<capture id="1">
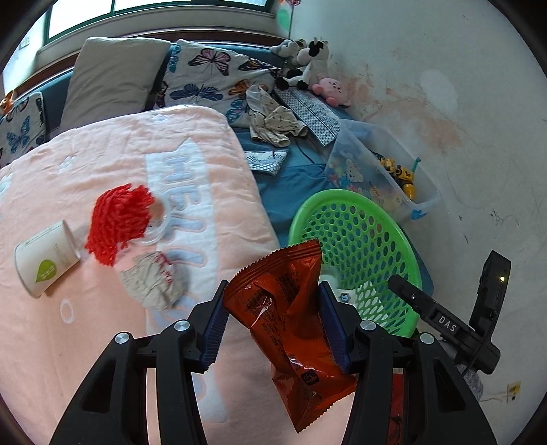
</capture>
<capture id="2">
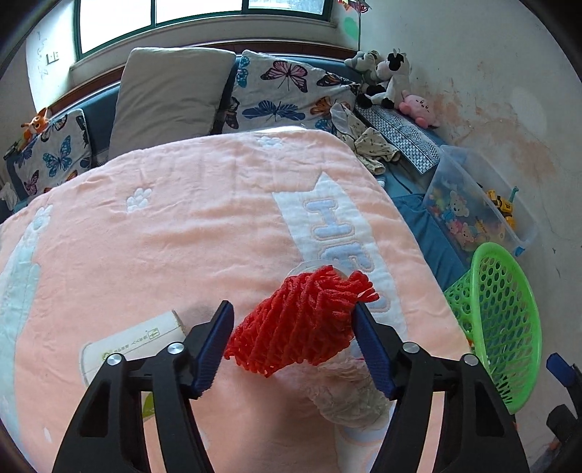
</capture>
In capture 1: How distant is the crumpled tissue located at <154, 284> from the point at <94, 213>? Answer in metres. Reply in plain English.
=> Looks like 0.094 m.
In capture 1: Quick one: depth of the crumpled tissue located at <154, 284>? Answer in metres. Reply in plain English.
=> Roughly 0.156 m from the viewpoint.
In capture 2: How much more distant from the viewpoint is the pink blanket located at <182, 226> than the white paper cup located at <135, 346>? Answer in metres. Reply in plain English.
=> The pink blanket located at <182, 226> sits 0.122 m further back.
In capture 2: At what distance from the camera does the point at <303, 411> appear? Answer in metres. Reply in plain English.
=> I'd say 0.140 m.
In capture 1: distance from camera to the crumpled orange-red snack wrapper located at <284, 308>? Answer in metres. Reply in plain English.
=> Its depth is about 0.107 m.
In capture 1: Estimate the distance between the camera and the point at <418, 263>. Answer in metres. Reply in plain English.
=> Estimated at 0.754 m.
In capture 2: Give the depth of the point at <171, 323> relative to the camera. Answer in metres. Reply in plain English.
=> Roughly 0.121 m.
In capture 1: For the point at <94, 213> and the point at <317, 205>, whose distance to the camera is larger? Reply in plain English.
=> The point at <317, 205> is deeper.
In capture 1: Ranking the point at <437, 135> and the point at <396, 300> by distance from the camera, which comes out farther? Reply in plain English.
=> I'd go with the point at <437, 135>.
